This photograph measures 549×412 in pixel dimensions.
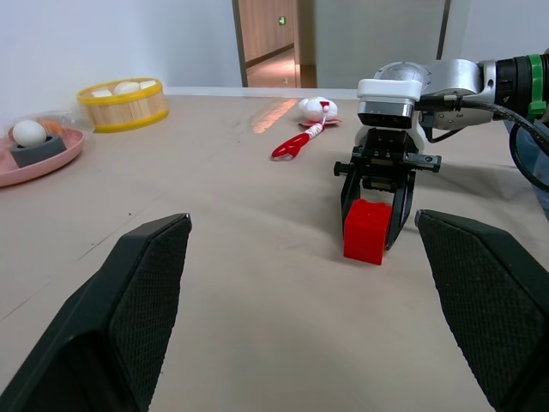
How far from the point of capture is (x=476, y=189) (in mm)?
347

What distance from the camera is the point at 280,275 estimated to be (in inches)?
10.35

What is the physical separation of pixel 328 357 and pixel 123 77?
821 millimetres

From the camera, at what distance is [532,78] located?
10.82 inches

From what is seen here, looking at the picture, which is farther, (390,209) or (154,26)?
(154,26)

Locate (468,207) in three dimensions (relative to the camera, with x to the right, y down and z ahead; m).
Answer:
(0.185, 0.000, 0.320)

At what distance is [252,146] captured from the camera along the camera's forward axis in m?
0.505

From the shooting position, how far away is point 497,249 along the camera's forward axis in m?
0.070

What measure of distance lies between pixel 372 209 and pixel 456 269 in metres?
0.176

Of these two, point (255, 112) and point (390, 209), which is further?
point (255, 112)

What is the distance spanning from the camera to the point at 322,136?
0.518 meters

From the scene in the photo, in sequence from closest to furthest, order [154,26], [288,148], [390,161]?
1. [390,161]
2. [288,148]
3. [154,26]

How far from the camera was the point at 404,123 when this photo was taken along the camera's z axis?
10.11 inches

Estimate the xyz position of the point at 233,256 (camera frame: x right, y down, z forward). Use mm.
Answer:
(-35, 42, 288)

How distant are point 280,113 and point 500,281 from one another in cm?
59.7

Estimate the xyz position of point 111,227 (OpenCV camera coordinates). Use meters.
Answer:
(-0.168, 0.021, 0.347)

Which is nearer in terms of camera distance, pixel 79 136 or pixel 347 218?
pixel 347 218

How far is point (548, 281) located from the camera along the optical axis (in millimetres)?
62

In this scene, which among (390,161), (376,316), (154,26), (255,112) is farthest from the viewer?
(154,26)

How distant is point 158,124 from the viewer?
0.675 meters

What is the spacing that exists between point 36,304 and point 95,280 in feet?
0.853

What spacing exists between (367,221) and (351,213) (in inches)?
0.55

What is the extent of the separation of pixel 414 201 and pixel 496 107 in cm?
10.7
